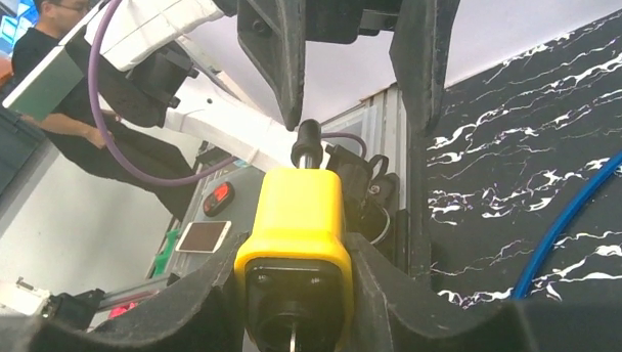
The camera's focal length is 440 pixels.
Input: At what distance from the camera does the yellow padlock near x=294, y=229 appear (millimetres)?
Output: Around 106 millimetres
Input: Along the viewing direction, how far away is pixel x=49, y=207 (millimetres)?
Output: Around 2169 millimetres
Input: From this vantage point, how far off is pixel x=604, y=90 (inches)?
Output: Around 21.2 inches
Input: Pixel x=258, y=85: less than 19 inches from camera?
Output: No
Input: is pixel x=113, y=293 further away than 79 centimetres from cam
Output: Yes
